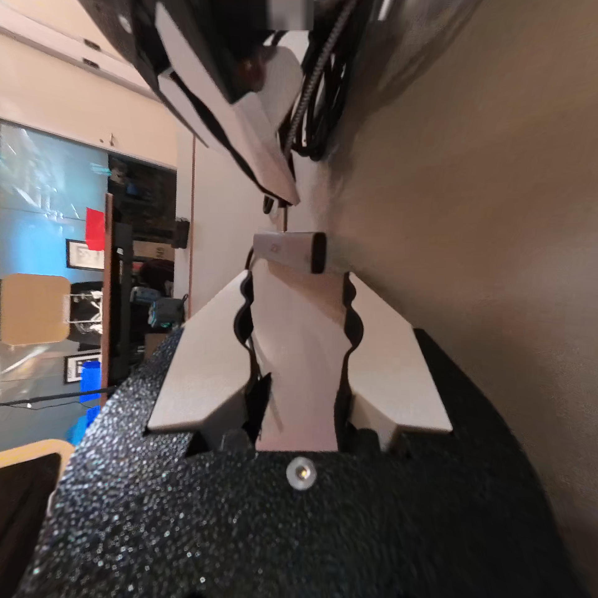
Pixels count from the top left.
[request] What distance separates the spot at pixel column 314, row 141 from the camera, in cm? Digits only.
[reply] 17.4
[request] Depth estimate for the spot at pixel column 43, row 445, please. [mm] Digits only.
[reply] 344
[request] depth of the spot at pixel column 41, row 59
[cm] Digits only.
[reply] 287.0
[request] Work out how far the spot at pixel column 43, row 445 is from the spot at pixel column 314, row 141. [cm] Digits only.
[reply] 50.5
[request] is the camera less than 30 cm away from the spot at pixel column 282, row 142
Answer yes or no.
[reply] yes
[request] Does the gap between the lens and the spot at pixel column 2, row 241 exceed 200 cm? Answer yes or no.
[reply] yes
